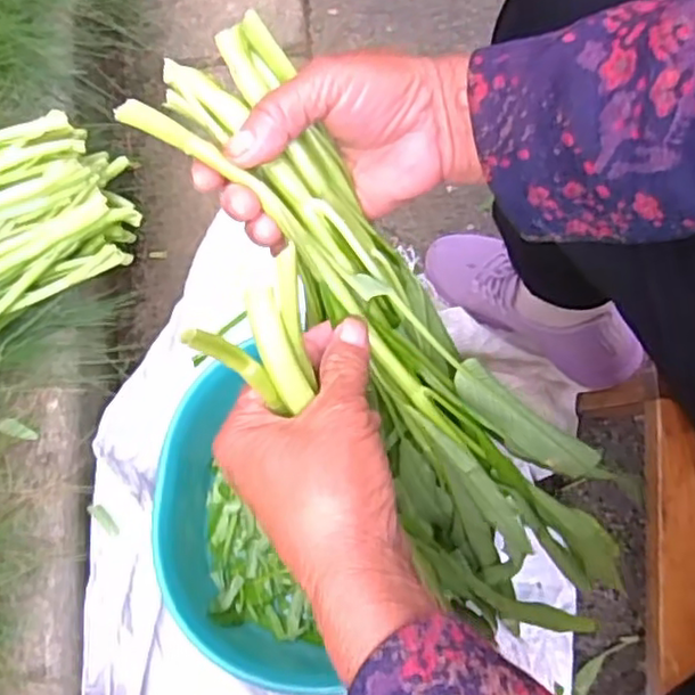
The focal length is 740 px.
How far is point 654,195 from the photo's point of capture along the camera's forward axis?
31.7cm

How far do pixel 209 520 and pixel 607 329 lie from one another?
0.422m

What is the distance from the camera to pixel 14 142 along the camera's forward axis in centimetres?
61.9

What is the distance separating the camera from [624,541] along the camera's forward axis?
2.413 feet

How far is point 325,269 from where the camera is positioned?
0.343 m

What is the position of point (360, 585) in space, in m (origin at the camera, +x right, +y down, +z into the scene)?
(0.005, 0.084, 0.266)

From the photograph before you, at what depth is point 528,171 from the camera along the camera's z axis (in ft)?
1.099

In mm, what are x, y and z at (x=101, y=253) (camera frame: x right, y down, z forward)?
(-220, -86, 662)

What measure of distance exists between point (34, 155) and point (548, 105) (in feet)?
1.499

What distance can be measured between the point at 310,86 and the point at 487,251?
453 mm

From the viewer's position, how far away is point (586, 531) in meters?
0.441

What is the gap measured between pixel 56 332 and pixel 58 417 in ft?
0.262

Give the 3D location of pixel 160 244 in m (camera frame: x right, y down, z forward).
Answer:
(-0.218, -0.123, 0.861)

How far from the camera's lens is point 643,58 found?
0.302 meters

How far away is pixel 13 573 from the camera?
24.13 inches

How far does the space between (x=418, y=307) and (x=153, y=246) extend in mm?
565

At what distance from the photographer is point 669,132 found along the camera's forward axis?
29.9cm
